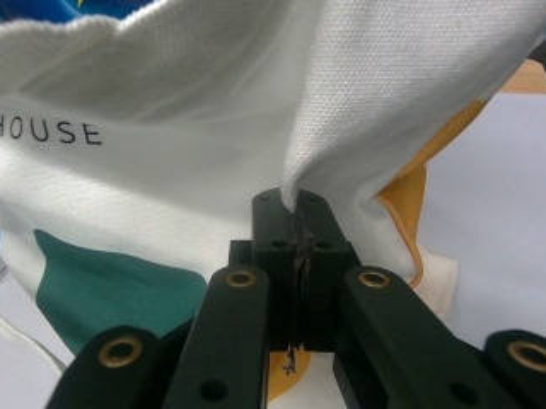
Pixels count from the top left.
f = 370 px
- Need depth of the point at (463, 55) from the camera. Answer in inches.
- 3.4 in
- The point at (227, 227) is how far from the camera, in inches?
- 6.0 in
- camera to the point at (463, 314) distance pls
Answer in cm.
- 23.5 cm
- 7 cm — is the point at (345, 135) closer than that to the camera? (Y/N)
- N
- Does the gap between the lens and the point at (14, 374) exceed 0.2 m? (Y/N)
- Y
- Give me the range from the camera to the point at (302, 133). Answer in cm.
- 9.6 cm
